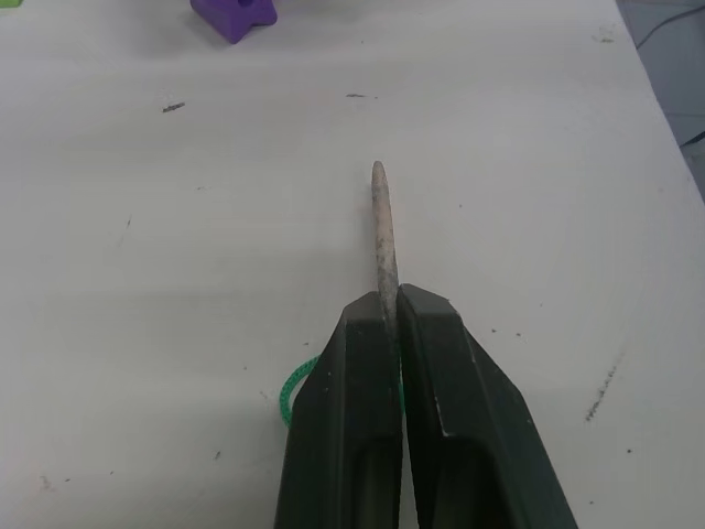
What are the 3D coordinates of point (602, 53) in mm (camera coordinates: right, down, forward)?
(90, -75, 153)

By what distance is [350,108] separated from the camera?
13.8 centimetres

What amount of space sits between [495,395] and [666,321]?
6.9 centimetres

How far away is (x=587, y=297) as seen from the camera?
0.11 metres

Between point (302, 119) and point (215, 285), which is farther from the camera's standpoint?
point (302, 119)

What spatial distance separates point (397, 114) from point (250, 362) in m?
0.09

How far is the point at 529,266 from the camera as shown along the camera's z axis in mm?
112

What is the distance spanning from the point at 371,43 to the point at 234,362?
0.12 m

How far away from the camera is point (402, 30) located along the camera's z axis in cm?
15.8

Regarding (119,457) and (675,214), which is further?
(675,214)

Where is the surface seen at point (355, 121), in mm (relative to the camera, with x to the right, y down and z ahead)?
(1, -44, 135)

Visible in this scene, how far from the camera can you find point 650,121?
0.451ft

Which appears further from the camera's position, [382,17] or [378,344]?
[382,17]

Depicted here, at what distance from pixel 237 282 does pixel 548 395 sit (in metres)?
0.08

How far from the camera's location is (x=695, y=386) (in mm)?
98

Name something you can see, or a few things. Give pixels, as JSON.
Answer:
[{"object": "green lace", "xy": [288, 384]}]

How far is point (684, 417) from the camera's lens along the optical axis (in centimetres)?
9.5

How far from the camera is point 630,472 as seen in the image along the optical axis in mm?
90
